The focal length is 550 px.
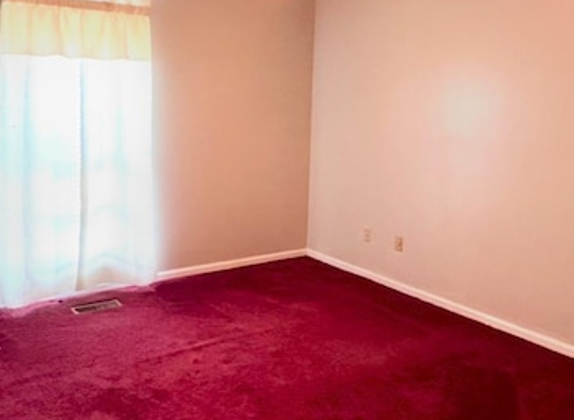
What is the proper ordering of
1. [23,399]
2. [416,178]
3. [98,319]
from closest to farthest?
[23,399] → [98,319] → [416,178]

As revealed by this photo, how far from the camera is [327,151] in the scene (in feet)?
15.3

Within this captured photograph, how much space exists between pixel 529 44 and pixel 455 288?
5.20ft

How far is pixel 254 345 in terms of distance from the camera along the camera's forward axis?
3.14 m

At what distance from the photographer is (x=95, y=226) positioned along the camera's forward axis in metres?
3.70

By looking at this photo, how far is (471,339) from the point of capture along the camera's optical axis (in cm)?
343

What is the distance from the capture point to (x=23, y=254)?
11.1 ft

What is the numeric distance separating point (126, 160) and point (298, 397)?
1977mm

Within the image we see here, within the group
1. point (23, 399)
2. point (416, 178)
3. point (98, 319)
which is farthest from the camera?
point (416, 178)

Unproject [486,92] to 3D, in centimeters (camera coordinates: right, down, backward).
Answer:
(120, -73, -348)

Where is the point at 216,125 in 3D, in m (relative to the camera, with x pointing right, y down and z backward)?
(-0.56, -0.67, -4.21)

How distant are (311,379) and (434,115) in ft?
6.44

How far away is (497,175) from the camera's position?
3499mm

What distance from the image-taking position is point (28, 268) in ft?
11.2

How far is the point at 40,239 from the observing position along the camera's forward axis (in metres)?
3.43

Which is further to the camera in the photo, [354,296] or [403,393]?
[354,296]

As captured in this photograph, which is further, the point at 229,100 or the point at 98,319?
the point at 229,100

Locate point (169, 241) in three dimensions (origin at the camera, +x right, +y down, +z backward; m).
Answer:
(-0.91, 0.23, -4.14)

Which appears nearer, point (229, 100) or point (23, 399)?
point (23, 399)

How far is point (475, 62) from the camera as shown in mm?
3506

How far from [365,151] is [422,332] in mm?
1460

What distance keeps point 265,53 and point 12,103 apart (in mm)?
2039

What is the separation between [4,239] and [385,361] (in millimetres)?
2365
